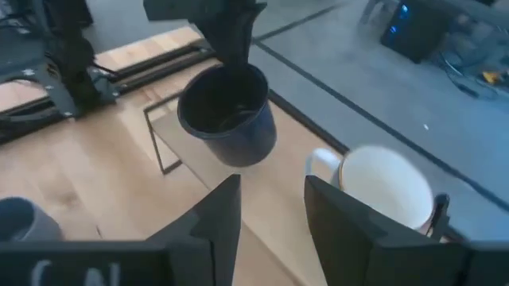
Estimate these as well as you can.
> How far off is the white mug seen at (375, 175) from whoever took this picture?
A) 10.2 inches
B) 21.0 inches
A) 10.2 inches
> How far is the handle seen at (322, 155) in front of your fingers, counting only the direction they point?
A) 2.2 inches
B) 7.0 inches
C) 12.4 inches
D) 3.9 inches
B) 7.0 inches
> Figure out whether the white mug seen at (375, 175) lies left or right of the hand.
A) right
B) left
A) right
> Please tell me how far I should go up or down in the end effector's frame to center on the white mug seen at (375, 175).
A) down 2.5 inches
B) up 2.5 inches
A) down 2.5 inches
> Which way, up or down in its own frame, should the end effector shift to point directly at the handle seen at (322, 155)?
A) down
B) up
A) down
